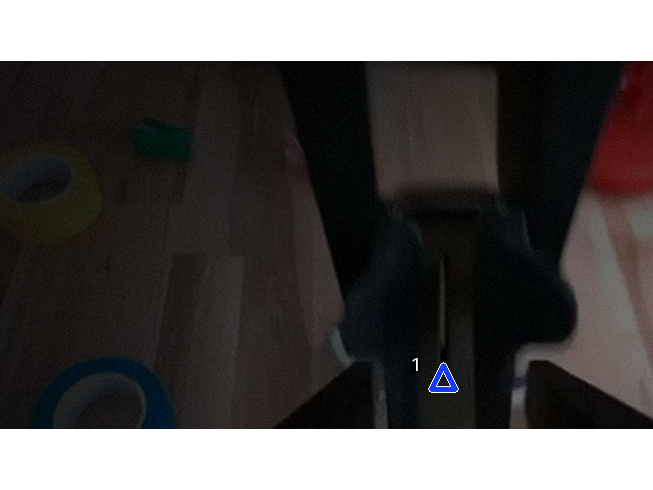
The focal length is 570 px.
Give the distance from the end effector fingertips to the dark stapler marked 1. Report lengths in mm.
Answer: 18 millimetres.
